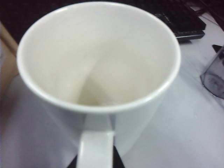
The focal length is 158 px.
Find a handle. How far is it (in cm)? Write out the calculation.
Position in the image: (95, 147)
Endpoints: (80, 141), (113, 142)
Span in the image = sqrt((113 - 80)**2 + (142 - 141)**2) = 33 px
Actual span ~ 1.8 cm
Distance = focal length * actual span / span in the image = 158 * 1.8 / 33 = 8.6 cm
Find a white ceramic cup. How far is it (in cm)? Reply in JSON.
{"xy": [97, 55], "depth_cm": 14.3}
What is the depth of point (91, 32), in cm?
12.7
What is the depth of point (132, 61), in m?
0.14
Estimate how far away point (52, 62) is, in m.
0.11
